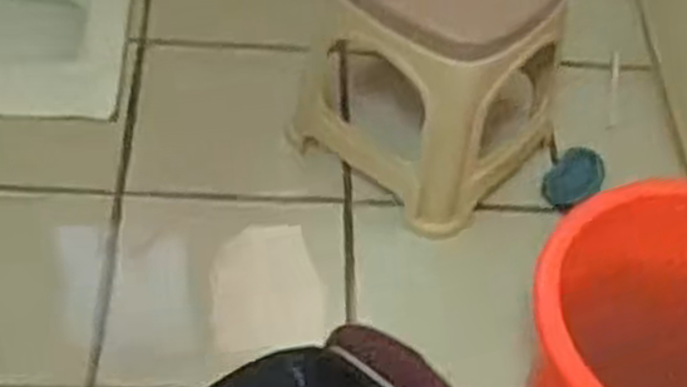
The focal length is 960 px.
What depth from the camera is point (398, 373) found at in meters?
1.004

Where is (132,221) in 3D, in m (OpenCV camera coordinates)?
(-0.334, 0.046, 1.538)

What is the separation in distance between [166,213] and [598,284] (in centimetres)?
76.4

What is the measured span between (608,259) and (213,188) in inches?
28.47

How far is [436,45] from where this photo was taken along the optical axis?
1.097 meters

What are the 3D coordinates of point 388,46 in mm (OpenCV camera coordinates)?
(51, -163, 1115)

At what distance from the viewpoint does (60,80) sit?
137.8 centimetres

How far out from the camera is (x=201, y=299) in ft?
5.209

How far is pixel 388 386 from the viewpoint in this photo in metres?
1.003

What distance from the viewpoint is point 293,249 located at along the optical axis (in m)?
1.581

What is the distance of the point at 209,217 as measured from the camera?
1.567 metres

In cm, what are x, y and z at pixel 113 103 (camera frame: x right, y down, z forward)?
(-31.9, -12.2, 136.8)

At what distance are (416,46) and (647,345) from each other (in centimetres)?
41.3

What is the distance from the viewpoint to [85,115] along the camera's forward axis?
1.351 metres

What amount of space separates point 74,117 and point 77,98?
3.2cm

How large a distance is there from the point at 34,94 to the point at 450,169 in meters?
0.590

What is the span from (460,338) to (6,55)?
2.531 ft

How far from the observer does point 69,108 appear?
53.27 inches
